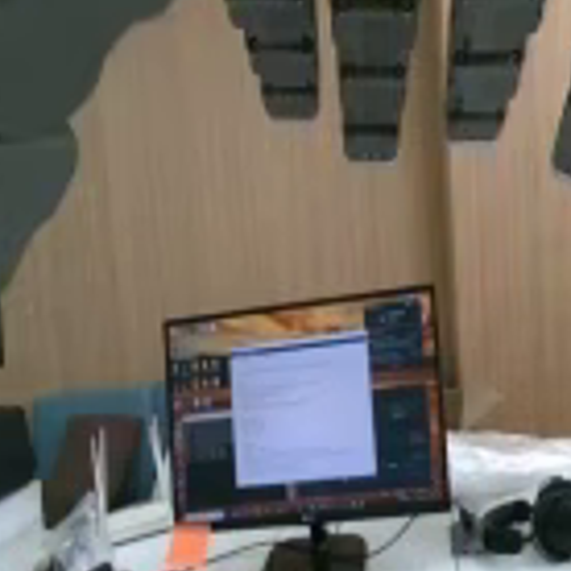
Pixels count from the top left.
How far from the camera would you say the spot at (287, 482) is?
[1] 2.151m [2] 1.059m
2
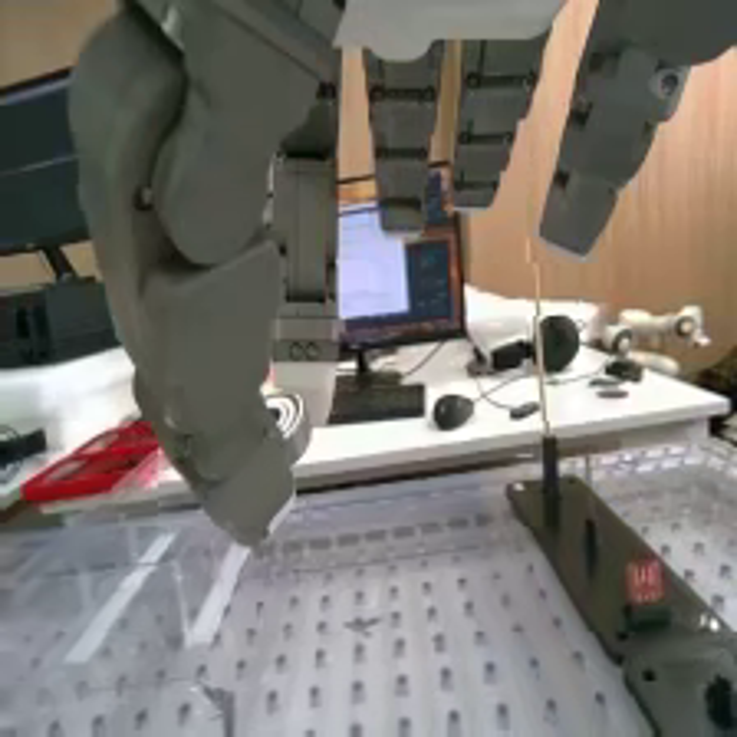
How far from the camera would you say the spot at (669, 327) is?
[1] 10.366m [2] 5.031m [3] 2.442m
3
